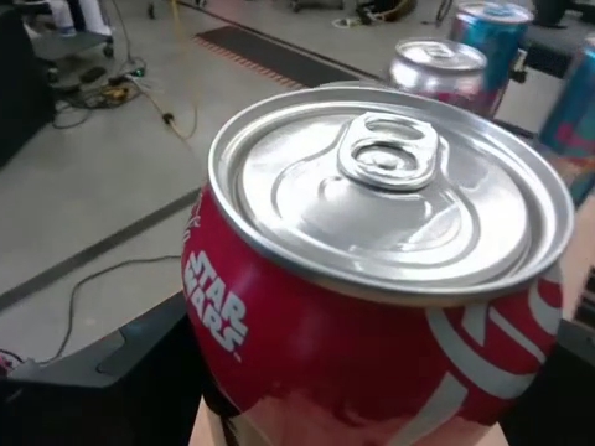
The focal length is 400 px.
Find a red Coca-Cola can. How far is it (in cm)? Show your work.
Pixel: (378, 233)
Endpoints: (182, 266), (557, 266)
Apparent size = 557 − 182 = 375 px
True size ≈ 6.4 cm
Distance = focal length × true size ÷ apparent size = 400 × 6.4 ÷ 375 = 6.8 cm
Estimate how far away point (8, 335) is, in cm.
131.2
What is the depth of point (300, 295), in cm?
6.0
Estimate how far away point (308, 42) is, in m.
3.398
